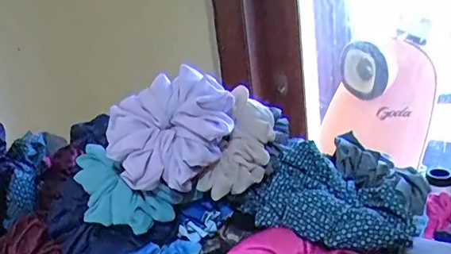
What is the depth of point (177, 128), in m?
0.427
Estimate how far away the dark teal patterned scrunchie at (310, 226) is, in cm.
42.3
